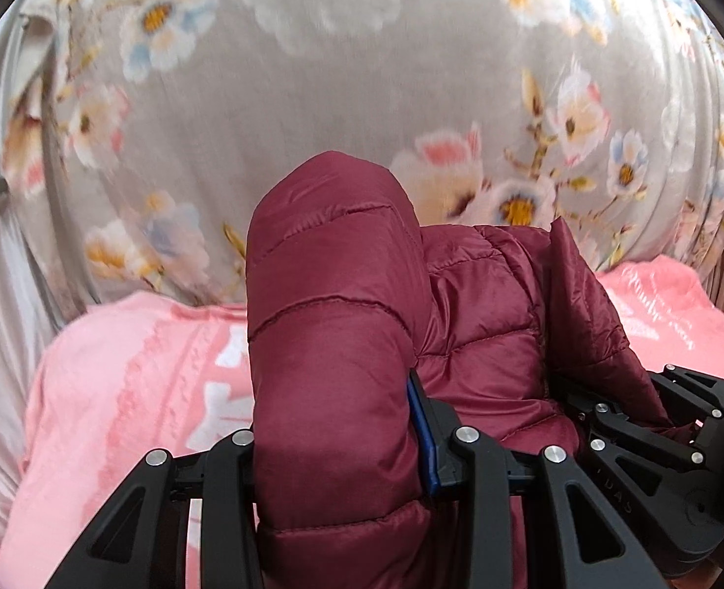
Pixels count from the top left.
the pink blanket @ (123, 384) vs the point at (302, 434) nearer	point at (302, 434)
the point at (313, 283) depth (from camera) (centimetres)	10
farther from lens, the point at (171, 118) or the point at (512, 245)	point at (171, 118)
lens-to-maroon quilted puffer jacket @ (334, 325) distance (centimetres)	9
